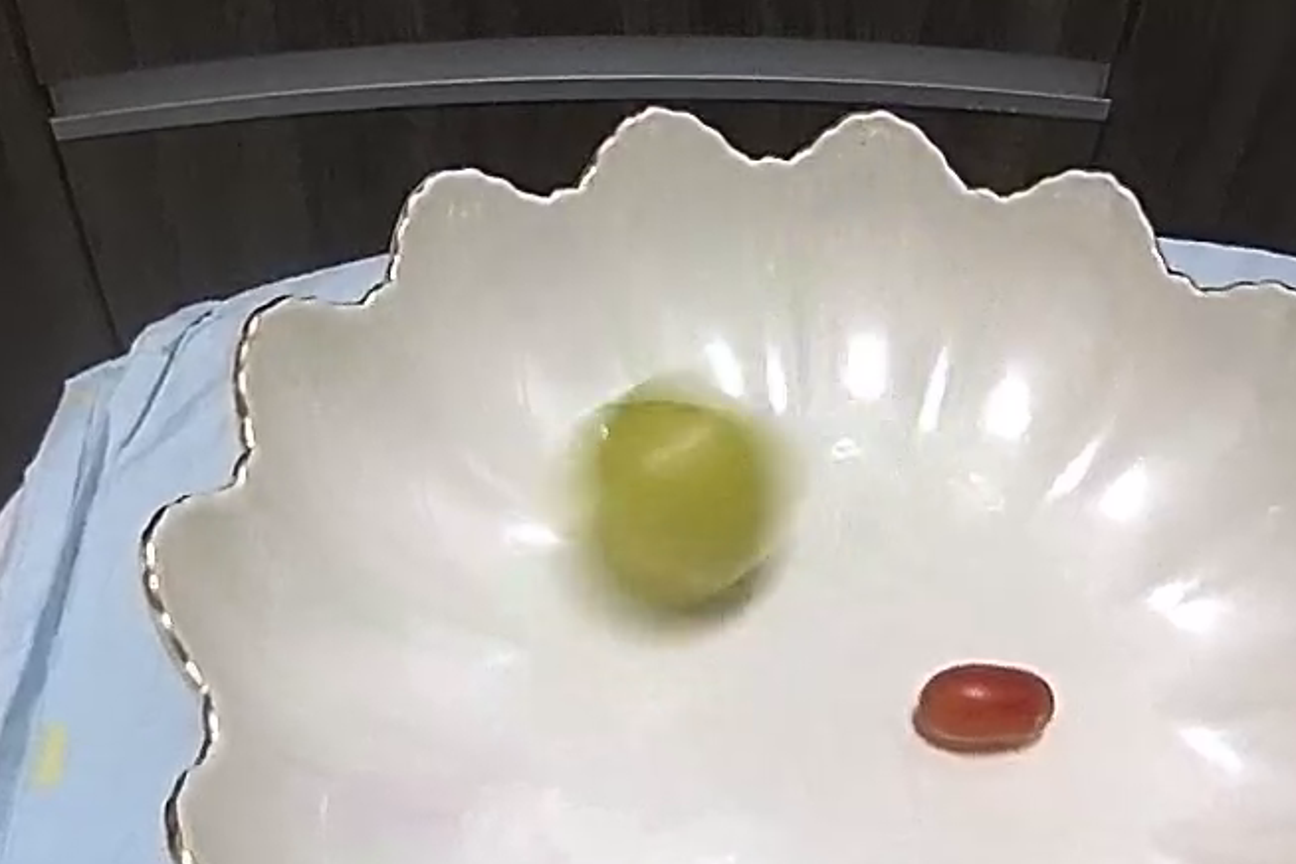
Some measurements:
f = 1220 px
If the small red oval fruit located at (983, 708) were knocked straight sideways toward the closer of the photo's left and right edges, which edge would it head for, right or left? right
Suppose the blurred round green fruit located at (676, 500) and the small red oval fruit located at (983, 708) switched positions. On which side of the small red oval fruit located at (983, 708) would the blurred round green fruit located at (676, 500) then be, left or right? right
